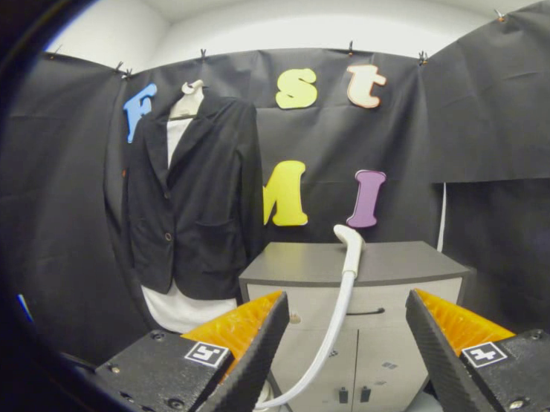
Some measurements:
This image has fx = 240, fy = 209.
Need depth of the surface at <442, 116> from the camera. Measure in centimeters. The camera sees the surface at <442, 116> at a depth of 75.5 cm.
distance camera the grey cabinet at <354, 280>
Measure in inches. In camera coordinates, the grey cabinet at <354, 280> has a depth of 17.8 in.
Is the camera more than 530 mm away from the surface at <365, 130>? yep
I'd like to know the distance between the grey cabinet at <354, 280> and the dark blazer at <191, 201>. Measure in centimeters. Straight-line distance, the grey cabinet at <354, 280> to the dark blazer at <191, 201>: 45.1 cm.
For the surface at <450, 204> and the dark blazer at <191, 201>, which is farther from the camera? Comparing the dark blazer at <191, 201> and the surface at <450, 204>, the more distant object is the surface at <450, 204>.
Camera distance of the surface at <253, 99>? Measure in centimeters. Seen from the camera, the surface at <253, 99> lies at a depth of 106.2 cm.
